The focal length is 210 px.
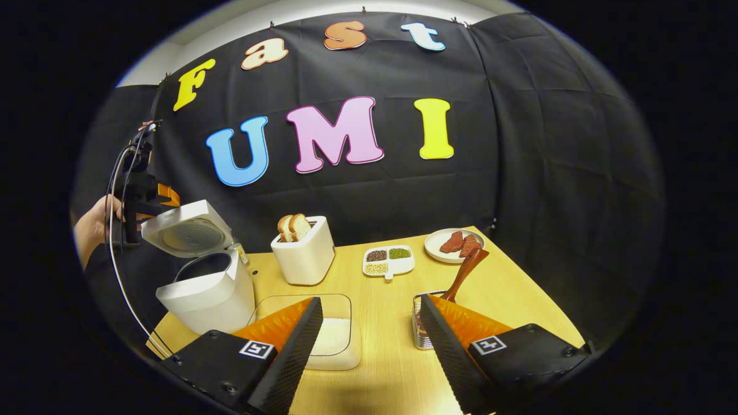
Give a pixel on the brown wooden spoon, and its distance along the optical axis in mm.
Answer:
(464, 272), 288 mm

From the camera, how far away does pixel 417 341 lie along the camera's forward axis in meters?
0.267

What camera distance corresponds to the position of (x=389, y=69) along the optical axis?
0.658 m

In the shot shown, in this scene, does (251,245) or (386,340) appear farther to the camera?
(251,245)

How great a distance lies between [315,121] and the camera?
70.2 cm

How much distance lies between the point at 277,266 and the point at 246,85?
895mm

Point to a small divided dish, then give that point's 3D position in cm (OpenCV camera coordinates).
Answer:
(388, 261), at (6.1, 18.8, 59.6)

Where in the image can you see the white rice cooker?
[208, 294]

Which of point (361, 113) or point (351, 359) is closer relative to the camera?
point (351, 359)

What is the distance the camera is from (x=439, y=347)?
0.082m

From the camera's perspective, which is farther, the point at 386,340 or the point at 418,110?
the point at 418,110

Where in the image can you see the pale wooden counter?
(399, 369)

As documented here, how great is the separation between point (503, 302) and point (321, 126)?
871mm

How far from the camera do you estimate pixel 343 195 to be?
2.641 ft

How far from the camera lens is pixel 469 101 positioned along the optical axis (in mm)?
726

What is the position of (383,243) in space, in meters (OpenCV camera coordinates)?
(0.053, 0.152, 0.739)

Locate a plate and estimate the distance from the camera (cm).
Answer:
(435,243), 65.9 cm

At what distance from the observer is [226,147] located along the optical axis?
0.667 meters

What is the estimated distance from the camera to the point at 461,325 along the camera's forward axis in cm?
8.6

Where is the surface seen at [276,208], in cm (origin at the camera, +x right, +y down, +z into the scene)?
(-39.3, 0.1, 79.0)

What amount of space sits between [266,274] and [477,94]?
126.5 centimetres

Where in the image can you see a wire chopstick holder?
(419,335)

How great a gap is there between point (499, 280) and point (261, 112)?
1.062 m
